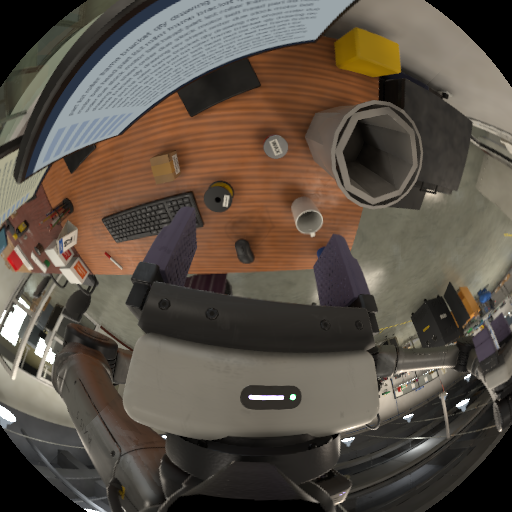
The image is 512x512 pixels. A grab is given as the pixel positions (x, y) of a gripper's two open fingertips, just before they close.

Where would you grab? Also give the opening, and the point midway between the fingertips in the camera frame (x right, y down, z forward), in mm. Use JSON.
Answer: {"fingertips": [[261, 153], [288, 138]], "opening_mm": 81, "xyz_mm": [49, -287, 421]}

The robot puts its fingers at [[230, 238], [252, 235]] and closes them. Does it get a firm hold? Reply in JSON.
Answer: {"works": false, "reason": "misses"}

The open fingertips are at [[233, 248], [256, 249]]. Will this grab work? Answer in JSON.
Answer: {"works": true}

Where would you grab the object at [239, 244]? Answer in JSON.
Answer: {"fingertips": [[234, 251], [255, 248]]}

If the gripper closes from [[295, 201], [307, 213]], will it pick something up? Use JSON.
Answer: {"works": true}

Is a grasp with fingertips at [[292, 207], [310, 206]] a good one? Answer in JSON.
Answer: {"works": false, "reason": "finger_hits_object"}

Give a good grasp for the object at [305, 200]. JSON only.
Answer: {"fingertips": [[290, 213], [318, 206]]}

